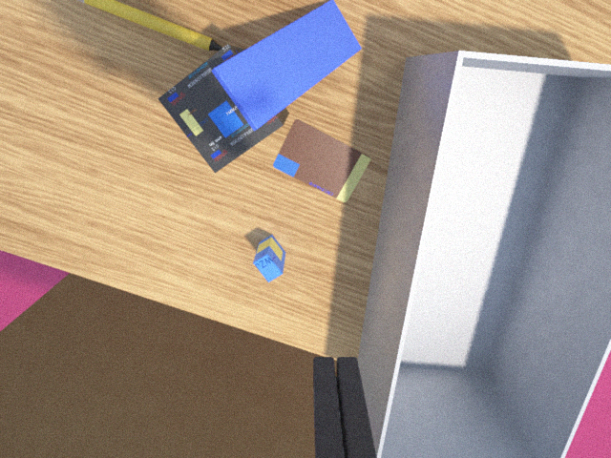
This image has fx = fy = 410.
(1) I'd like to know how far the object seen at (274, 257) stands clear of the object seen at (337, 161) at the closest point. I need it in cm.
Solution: approx. 6.7 cm
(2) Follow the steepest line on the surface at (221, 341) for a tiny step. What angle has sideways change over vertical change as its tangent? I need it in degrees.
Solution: approx. 0 degrees
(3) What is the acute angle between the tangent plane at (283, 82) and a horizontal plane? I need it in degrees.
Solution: approx. 49 degrees
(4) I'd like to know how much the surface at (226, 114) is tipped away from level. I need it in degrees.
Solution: approx. 0 degrees
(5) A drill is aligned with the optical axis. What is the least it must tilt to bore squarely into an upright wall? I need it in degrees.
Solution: approx. 69 degrees
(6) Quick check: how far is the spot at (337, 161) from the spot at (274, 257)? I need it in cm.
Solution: approx. 11.6 cm
